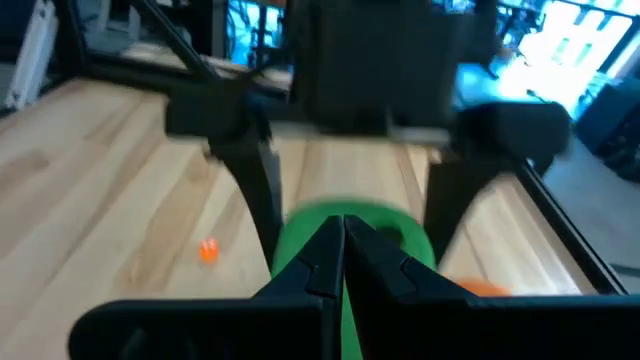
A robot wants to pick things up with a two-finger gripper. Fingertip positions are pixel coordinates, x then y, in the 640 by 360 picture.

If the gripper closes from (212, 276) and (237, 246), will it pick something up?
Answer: No

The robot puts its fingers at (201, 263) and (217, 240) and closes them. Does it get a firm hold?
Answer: Yes

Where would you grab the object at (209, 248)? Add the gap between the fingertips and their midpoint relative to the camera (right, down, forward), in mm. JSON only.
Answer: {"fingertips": [[192, 255], [225, 247]], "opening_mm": 31, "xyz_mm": [-102, 68, 306]}

